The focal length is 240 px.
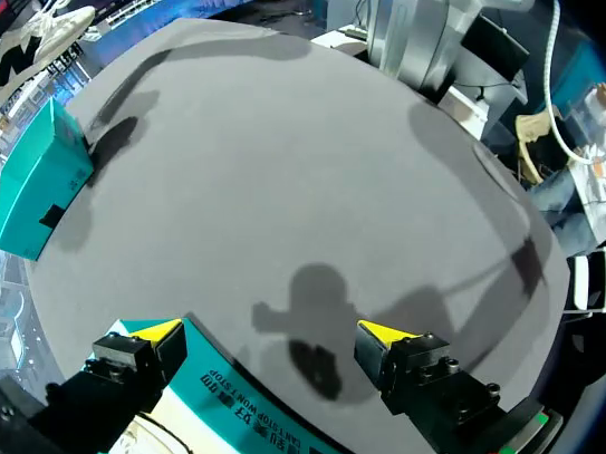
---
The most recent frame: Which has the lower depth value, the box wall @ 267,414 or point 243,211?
the box wall @ 267,414
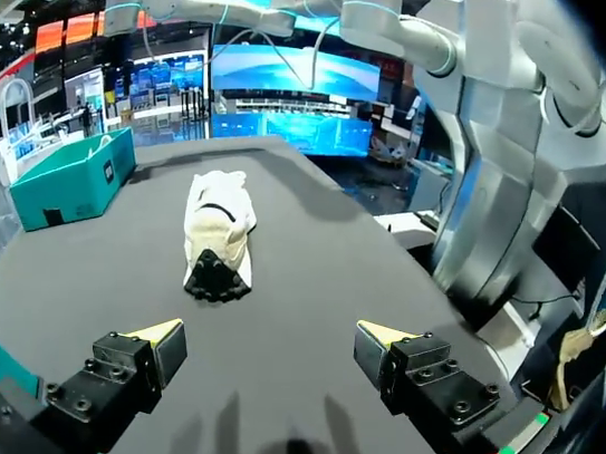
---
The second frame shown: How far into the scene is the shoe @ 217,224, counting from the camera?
~10 inches
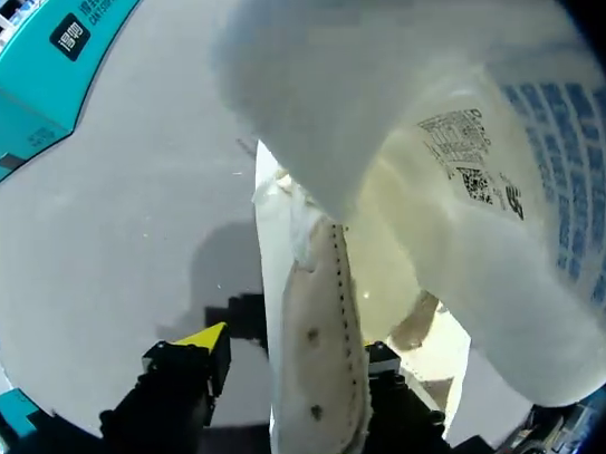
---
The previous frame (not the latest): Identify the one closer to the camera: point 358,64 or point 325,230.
point 325,230
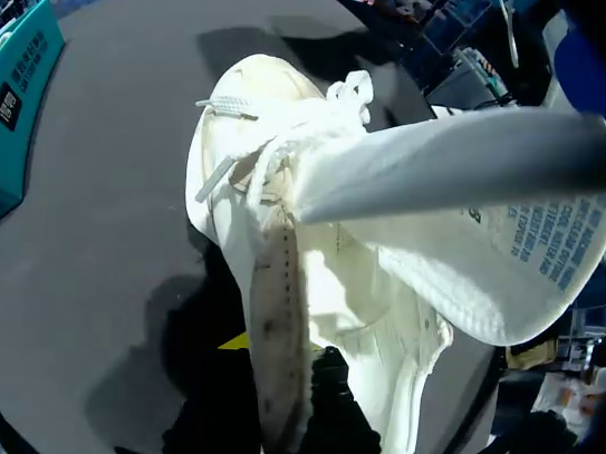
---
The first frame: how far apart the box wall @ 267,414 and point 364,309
~7 inches
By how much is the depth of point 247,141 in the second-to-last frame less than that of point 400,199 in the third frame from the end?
96 inches
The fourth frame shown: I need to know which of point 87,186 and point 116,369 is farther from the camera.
point 87,186
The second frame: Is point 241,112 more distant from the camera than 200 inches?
no
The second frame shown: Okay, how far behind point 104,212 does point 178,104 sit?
~143 inches
